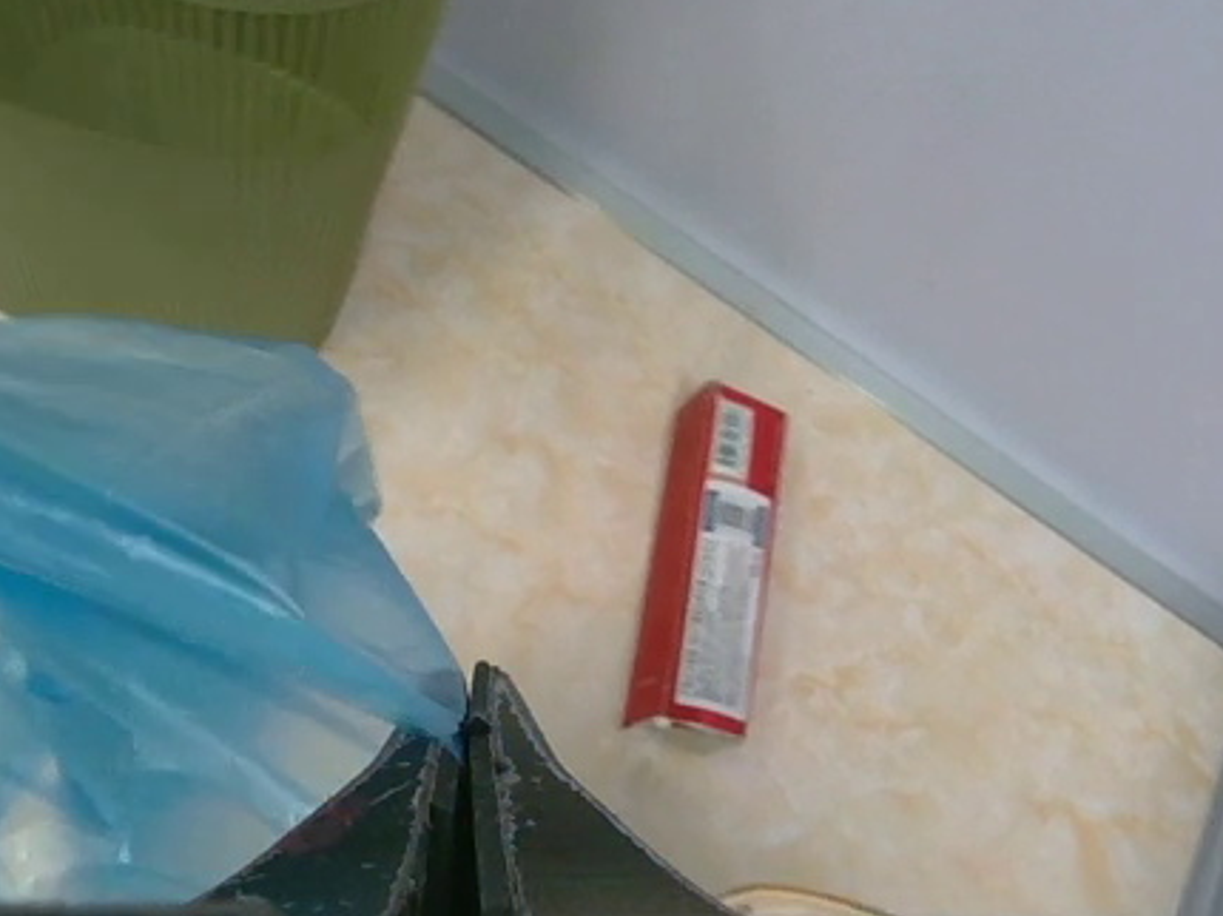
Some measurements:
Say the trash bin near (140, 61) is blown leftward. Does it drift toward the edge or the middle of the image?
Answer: the edge
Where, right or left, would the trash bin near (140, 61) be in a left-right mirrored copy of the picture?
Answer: right
